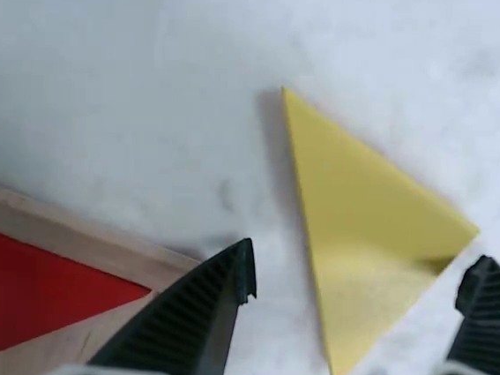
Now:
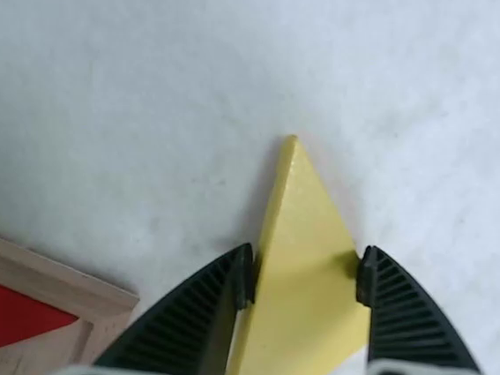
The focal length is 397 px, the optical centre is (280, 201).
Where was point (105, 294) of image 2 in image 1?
[177, 268]
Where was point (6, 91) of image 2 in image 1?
[71, 62]
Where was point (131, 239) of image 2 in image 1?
[200, 211]
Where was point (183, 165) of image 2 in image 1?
[253, 131]
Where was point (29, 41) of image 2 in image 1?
[94, 7]
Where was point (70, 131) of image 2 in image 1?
[137, 100]
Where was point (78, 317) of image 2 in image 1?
[150, 289]
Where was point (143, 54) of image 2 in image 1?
[211, 15]
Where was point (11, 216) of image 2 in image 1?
[78, 193]
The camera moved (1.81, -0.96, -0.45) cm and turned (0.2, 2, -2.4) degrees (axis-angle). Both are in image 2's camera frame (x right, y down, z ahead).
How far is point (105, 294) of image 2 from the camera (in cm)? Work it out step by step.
Same point in image 1: (177, 268)
Lens distortion: small
Without the rotation = (177, 268) rotated by (-0.2, -2, 2.4) degrees = (159, 265)
Shift in x = 159 - 105 = 54 px
Pixels from centre = 159 - 280 = -121 px
Depth = (focal length × move right - pixels from centre × move ahead) / shift = (397 × 1.81 - (-121) × (-0.45)) / 54 = (718.57 - 54.45) / 54 = 664.12 / 54 = 12.3 cm
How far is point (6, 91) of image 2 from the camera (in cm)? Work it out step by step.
Same point in image 1: (71, 62)
Lens distortion: small
Without the rotation = (71, 62) rotated by (-0.2, -2, 2.4) degrees = (59, 52)
Shift in x = 59 - 6 = 53 px
Pixels from centre = 59 - 280 = -221 px
Depth = (focal length × move right - pixels from centre × move ahead) / shift = (397 × 1.81 - (-221) × (-0.45)) / 53 = (718.57 - 99.45) / 53 = 619.12 / 53 = 11.7 cm
